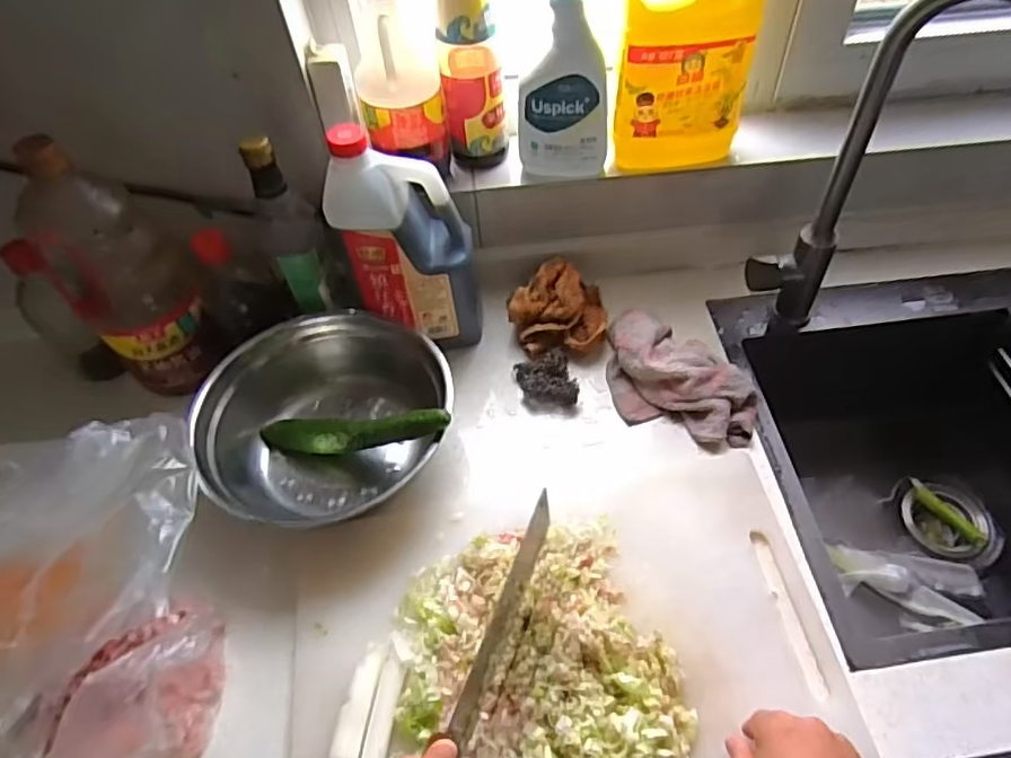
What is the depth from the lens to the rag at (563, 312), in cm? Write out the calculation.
Edge pixels: (506, 310), (606, 310)
Actual span across the line of sight ~ 12.0 cm
Span in pixels = 606 - 506 = 100 px
Focal length ~ 660 px
Depth = focal length * actual span / span in pixels = 660 * 12.0 / 100 = 79.2 cm
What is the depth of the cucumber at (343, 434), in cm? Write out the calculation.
Edge pixels: (260, 438), (449, 425)
Actual span across the line of sight ~ 19.3 cm
Span in pixels = sqrt((449 - 260)**2 + (438 - 425)**2) = 189 px
Depth = focal length * actual span / span in pixels = 660 * 19.3 / 189 = 67.4 cm
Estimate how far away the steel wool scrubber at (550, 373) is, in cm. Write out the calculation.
Edge pixels: (547, 351), (568, 407)
Actual span across the line of sight ~ 6.9 cm
Span in pixels = sqrt((568 - 547)**2 + (407 - 351)**2) = 60 px
Depth = focal length * actual span / span in pixels = 660 * 6.9 / 60 = 75.9 cm
